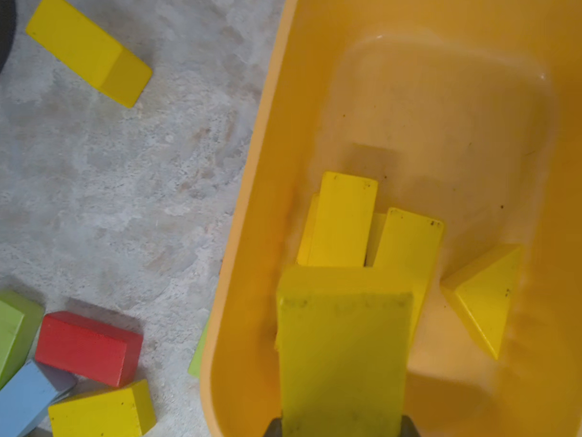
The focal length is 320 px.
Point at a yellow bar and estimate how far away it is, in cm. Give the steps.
Position in the image: (108, 416)
Edge pixels: (52, 428), (152, 405)
Size in pixels = √((152 - 52)² + (428 - 405)²) = 103 px
Actual size ≈ 6.4 cm
Depth = focal length × actual size / size in pixels = 320 × 6.4 / 103 = 19.9 cm
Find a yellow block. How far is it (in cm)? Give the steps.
Position in the image: (111, 69)
Edge pixels: (73, 70), (104, 31)
Size in pixels = √((104 - 73)² + (70 - 31)²) = 50 px
Actual size ≈ 2.9 cm
Depth = focal length × actual size / size in pixels = 320 × 2.9 / 50 = 18.6 cm
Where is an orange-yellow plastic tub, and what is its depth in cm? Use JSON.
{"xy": [481, 75], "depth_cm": 19.1}
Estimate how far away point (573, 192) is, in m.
0.167
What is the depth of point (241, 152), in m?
0.212
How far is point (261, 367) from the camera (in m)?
0.187
